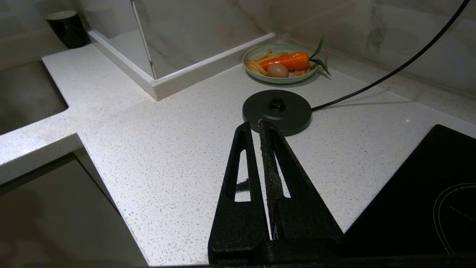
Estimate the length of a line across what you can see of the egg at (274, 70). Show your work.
True span ≈ 4.8 cm
Opposite edges: (267, 70), (288, 70)
Apparent span = 288 − 267 = 21 px
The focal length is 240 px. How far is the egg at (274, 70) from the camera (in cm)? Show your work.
Depth = focal length × true span / apparent span = 240 × 4.8 / 21 = 54.9 cm
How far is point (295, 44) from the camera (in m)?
0.67
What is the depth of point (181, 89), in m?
0.58
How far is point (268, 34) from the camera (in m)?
0.70
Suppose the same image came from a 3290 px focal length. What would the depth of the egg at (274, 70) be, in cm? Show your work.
Depth = focal length × true span / apparent span = 3290 × 4.8 / 21 = 752.0 cm
